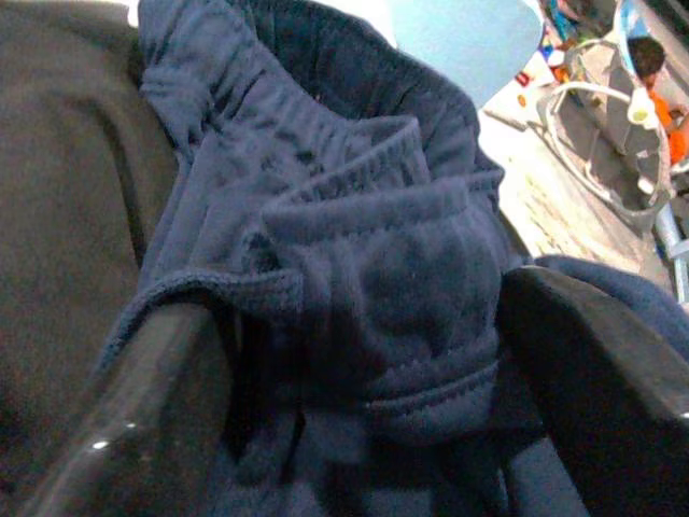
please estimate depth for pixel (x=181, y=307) 0.070 meters.
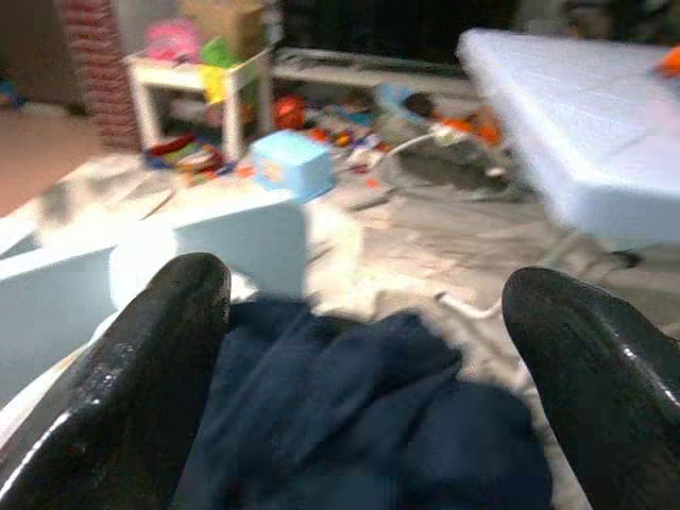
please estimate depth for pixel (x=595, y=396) 0.069 meters.
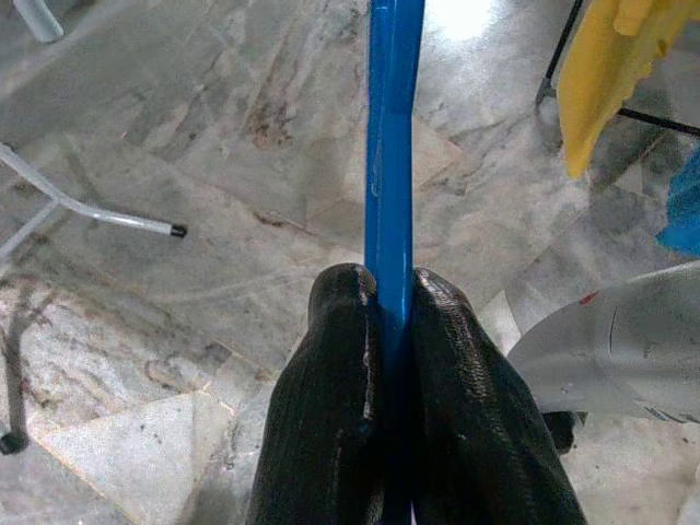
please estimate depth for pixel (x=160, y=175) 1.062 meters.
